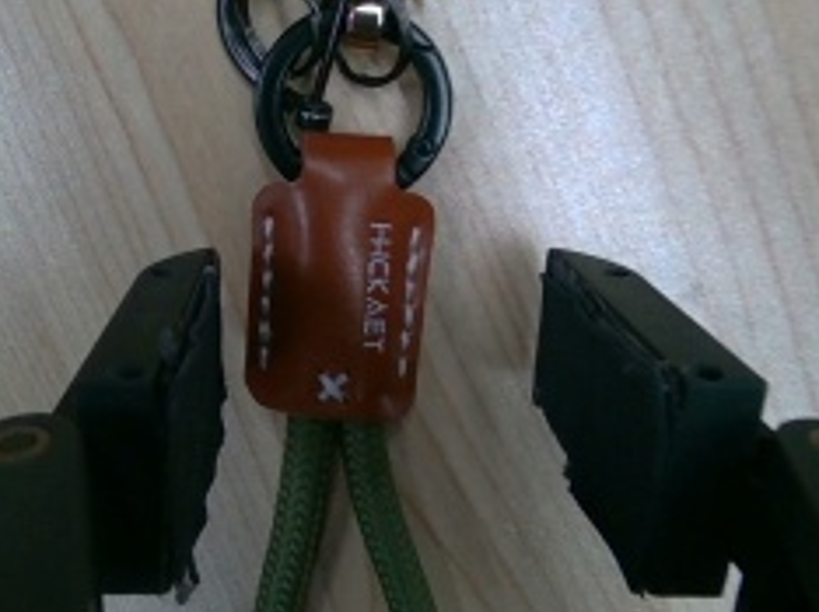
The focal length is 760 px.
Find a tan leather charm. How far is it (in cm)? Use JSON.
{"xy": [341, 225], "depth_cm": 10.4}
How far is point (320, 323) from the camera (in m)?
0.11
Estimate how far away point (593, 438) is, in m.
0.08
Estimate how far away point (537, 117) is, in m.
0.11
